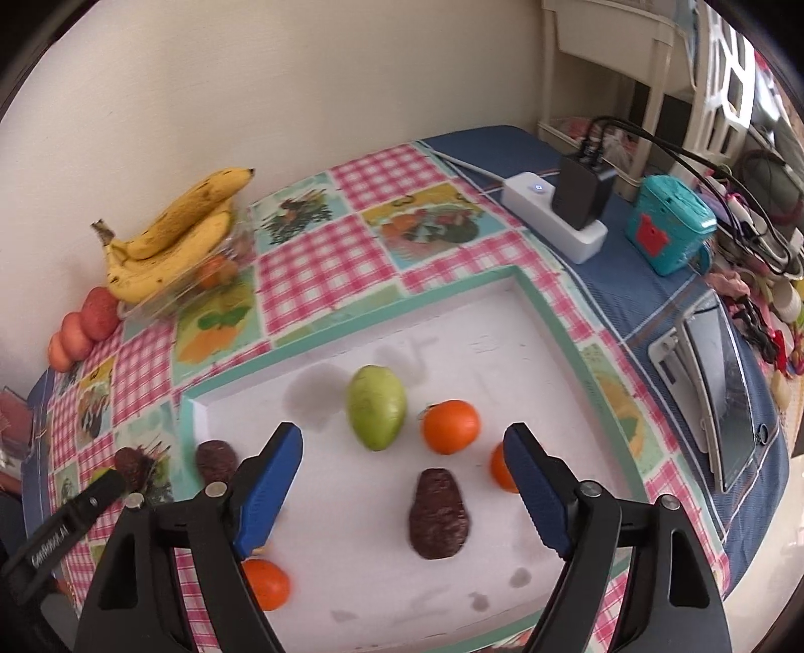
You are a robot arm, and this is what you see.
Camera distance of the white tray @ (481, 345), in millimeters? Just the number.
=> 221
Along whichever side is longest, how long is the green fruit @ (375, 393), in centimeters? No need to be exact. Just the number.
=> 5
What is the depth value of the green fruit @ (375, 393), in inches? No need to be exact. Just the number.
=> 7
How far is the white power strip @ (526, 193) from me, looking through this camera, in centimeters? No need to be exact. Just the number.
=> 27
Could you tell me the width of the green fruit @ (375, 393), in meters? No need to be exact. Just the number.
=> 0.04
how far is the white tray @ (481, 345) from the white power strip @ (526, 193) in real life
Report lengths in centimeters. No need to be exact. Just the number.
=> 17
